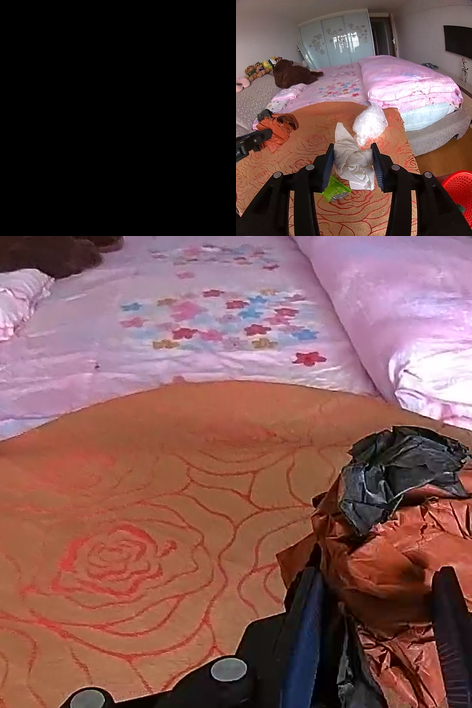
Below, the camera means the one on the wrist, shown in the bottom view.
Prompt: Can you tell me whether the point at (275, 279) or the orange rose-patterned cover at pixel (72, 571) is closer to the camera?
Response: The orange rose-patterned cover at pixel (72, 571).

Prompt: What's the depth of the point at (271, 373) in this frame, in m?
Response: 0.762 m.

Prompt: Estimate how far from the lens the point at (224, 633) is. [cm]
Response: 24.5 cm.

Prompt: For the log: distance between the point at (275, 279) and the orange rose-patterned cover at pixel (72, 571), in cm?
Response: 105.3 cm.

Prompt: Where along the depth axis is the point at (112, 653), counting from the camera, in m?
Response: 0.235 m.

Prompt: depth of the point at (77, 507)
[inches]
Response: 12.6 in.

